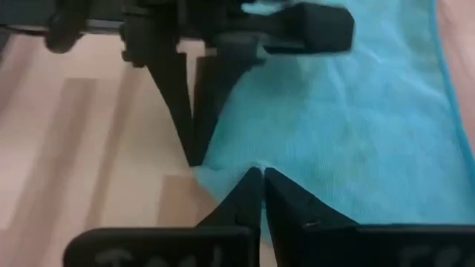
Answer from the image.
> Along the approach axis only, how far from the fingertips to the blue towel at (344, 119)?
8.3 cm.
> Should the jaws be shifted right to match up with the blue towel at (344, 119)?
Yep.
